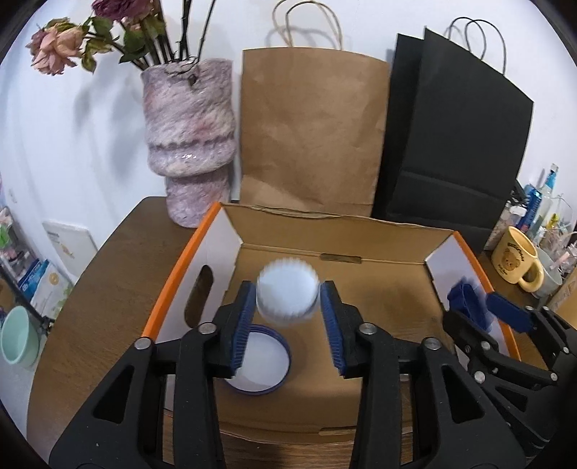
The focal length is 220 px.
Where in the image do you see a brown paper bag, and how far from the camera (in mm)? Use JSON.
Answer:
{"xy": [309, 130], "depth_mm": 269}

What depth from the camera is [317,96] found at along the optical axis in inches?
9.67

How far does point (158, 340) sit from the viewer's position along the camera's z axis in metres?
0.12

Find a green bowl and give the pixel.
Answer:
(18, 336)

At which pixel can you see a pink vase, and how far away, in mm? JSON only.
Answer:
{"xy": [189, 144], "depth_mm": 230}

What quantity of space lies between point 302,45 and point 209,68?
5.98 inches

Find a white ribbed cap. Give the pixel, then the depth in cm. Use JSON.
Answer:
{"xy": [287, 296], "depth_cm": 11.2}

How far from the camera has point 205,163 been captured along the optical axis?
0.25 metres

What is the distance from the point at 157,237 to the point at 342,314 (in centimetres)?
30.6

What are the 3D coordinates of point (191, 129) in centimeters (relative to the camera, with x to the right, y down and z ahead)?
(-10.9, -11.3, 21.8)

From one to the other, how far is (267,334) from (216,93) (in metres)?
0.27

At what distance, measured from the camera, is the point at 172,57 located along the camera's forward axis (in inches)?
6.82

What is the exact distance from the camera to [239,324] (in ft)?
0.26

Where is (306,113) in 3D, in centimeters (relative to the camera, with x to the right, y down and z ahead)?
(2.6, -14.8, 25.9)

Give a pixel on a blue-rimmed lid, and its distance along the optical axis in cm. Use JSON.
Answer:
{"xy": [258, 360], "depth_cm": 17.1}

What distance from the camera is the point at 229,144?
275 millimetres

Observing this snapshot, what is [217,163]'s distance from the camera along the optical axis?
0.856 ft

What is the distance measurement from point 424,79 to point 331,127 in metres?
0.14

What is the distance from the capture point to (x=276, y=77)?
0.24m

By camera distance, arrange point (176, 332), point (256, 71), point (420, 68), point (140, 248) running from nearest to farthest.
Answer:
point (176, 332) → point (420, 68) → point (256, 71) → point (140, 248)

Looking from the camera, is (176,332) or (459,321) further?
(176,332)

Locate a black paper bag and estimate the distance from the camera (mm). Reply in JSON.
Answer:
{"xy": [454, 137], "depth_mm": 208}

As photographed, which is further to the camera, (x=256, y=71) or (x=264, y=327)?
(x=256, y=71)
